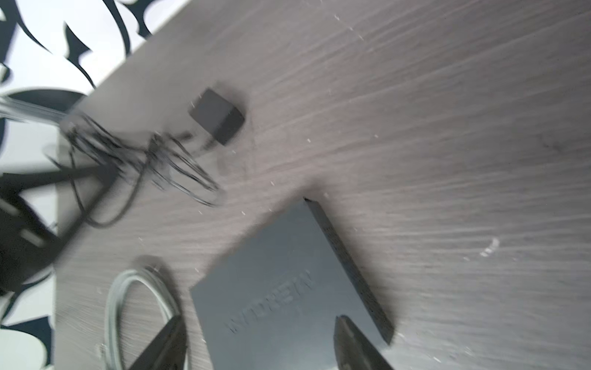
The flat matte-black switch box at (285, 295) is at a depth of 19.3 cm.
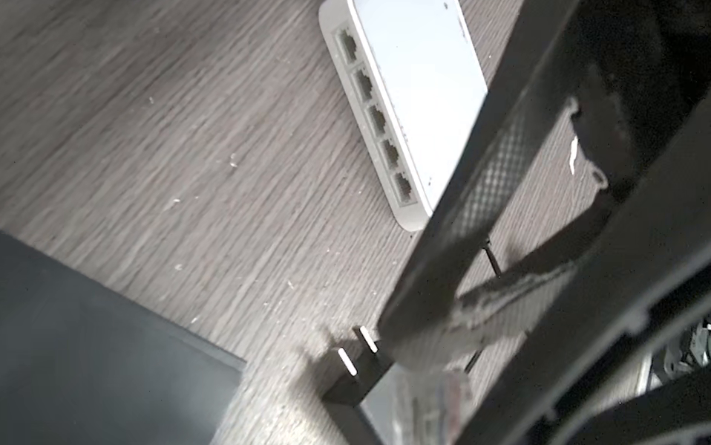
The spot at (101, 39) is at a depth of 17.5 cm.
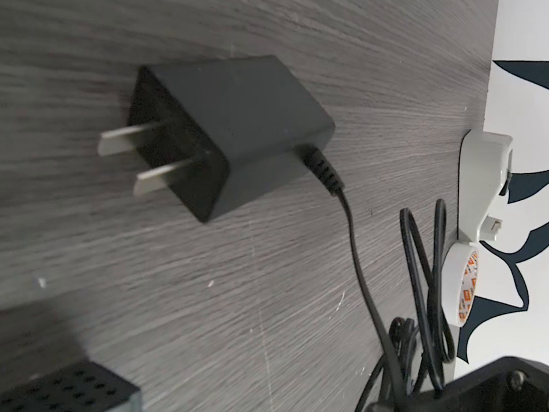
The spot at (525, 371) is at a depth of 12.2 cm.
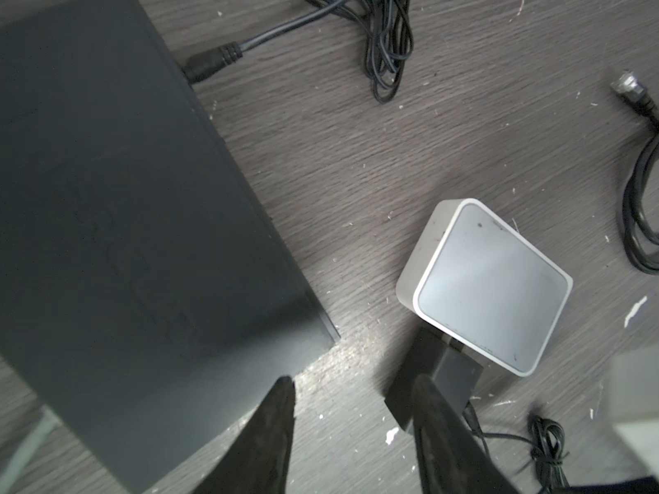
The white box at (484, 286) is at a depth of 15.5 cm.
